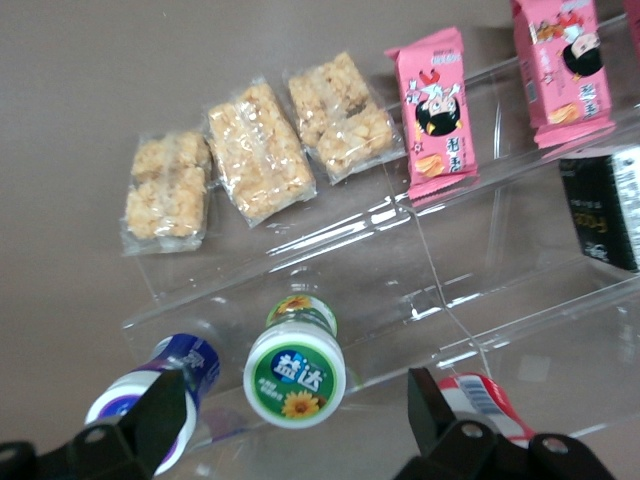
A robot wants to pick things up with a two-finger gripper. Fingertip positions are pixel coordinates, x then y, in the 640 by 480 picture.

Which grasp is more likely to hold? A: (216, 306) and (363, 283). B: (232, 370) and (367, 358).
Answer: B

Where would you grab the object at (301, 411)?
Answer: [[235, 348], [360, 368]]

